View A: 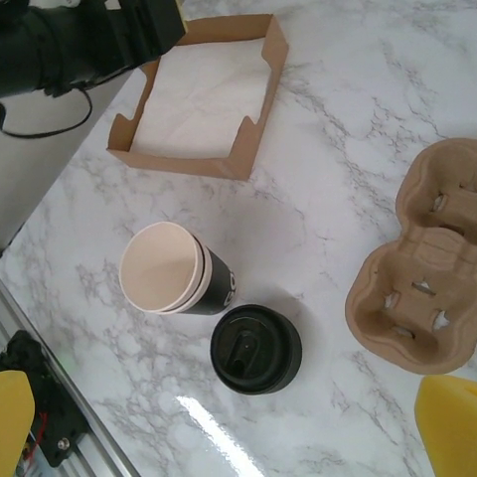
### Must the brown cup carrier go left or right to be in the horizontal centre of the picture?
left

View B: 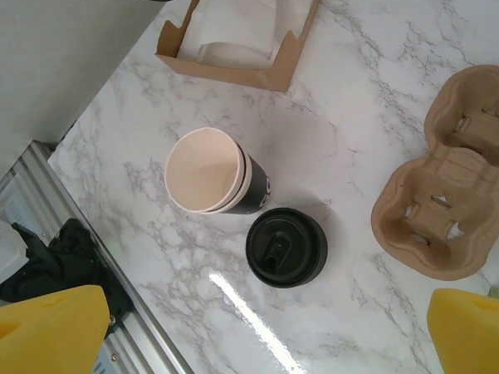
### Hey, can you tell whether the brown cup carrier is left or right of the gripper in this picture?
right

